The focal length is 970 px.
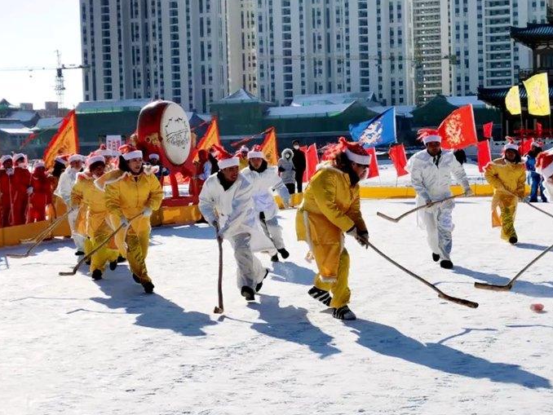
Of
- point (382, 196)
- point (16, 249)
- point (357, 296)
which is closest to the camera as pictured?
point (357, 296)

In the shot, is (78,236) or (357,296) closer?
(357,296)

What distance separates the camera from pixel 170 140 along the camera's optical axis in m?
20.1

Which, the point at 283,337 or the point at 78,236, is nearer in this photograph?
the point at 283,337

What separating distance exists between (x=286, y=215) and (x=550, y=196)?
12.4 meters

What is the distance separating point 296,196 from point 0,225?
8.12 metres

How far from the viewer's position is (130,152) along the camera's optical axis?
992 centimetres

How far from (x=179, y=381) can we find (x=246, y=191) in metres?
3.66

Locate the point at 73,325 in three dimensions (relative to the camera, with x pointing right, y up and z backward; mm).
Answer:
(-1685, -983, -8074)

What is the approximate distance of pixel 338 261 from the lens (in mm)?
8023

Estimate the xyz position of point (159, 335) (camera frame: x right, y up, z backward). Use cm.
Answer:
(-91, -99, -753)

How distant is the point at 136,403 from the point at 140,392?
0.85ft

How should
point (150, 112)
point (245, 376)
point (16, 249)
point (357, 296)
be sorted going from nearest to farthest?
point (245, 376) → point (357, 296) → point (16, 249) → point (150, 112)

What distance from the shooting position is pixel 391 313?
8.17 metres

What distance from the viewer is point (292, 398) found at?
5.47 metres

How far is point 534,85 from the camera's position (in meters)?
28.9

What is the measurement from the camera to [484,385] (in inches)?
222

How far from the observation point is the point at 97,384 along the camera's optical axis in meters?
5.94

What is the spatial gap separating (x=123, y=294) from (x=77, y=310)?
0.94 m

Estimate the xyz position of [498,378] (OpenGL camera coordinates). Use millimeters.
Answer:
(1325, -1021, -5784)

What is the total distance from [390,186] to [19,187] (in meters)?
15.2

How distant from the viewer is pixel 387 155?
2640 inches

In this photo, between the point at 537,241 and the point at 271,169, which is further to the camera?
the point at 537,241
